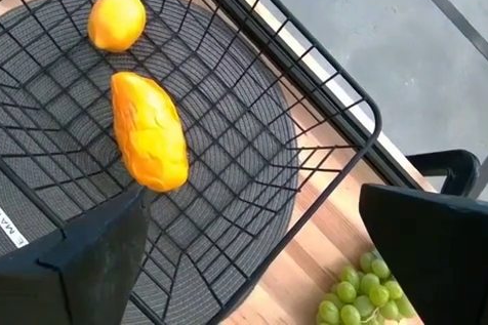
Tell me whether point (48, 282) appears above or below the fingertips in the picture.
Below.
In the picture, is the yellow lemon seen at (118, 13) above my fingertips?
Yes.
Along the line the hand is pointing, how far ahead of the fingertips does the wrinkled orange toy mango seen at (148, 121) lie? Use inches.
7.2 inches.
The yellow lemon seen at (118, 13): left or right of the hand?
Left.
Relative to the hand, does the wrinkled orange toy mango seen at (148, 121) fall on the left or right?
Left.
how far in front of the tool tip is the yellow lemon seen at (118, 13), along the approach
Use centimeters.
24.4 centimeters.
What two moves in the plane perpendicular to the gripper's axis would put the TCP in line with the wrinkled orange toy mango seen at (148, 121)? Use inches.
Left: 3.1 inches and down: 1.2 inches.
